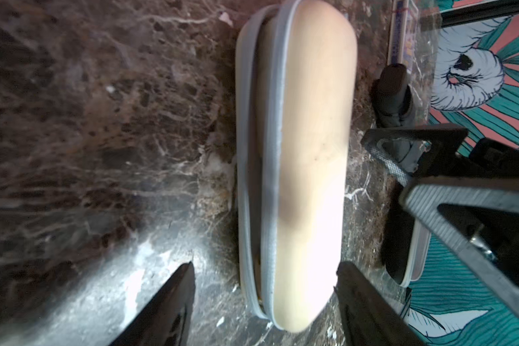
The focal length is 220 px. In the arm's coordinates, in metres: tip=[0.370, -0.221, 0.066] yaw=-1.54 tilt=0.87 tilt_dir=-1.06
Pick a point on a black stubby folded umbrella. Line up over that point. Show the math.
Black stubby folded umbrella: pixel (393, 92)
Going straight down, the gripper lands at: (201, 231)
Offset right in the image ≈ 0.231 m
Offset up in the image ≈ 0.087 m
Image right, in the arm's axes = (cos(yaw), sin(yaw)) = (cos(-1.54), sin(-1.54)) = (0.031, -1.000)
Image up, in the arm's axes = (-sin(yaw), cos(yaw)) = (1.000, 0.031)
Move = offset right × image right + offset up × image up = 0.231 × (0.031, -1.000) + 0.087 × (1.000, 0.031) = (0.094, -0.228) m
Goal = tip + move = (0.370, -0.221) + (0.094, -0.228) = (0.464, -0.449) m
Distance to move = √(0.094² + (-0.228)²) = 0.247 m
Lined up to begin with (within 0.02 m)? 0.247 ≥ 0.02, so no
